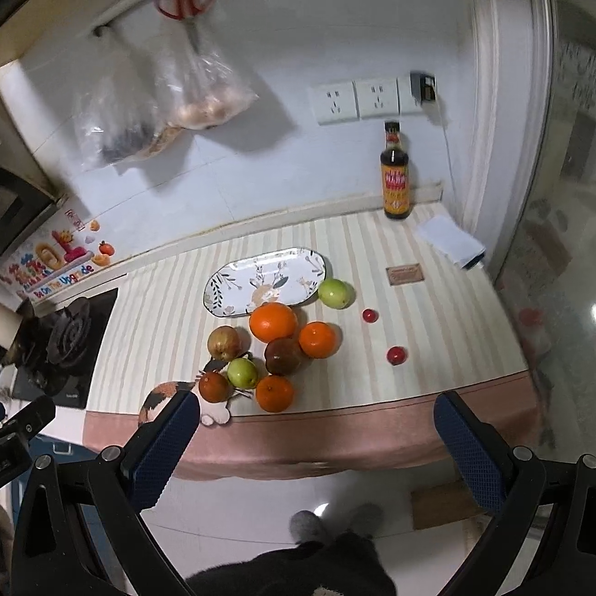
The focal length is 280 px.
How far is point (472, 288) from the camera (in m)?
0.507
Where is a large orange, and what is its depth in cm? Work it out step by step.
Pixel: (273, 319)
Edges: (250, 327), (295, 314)
Span in pixels = √((295 − 250)² + (327 − 314)²) = 47 px
True span ≈ 8.5 cm
Distance from the camera = focal length × true span / span in pixels = 280 × 8.5 / 47 = 50.6 cm
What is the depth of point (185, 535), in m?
0.932
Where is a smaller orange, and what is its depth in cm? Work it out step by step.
Pixel: (317, 338)
Edges: (298, 339), (337, 339)
Span in pixels = 337 − 298 = 39 px
True span ≈ 6.5 cm
Distance from the camera = focal length × true span / span in pixels = 280 × 6.5 / 39 = 46.7 cm
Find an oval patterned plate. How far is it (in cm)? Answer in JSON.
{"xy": [289, 276], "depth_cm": 60.6}
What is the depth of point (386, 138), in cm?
49.9
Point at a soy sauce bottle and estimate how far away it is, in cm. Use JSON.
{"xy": [395, 187], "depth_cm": 57.1}
